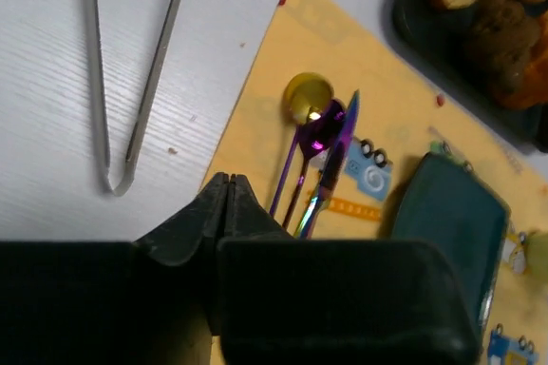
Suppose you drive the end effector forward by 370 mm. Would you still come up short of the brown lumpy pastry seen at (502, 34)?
no
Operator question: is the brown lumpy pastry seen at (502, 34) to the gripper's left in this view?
no
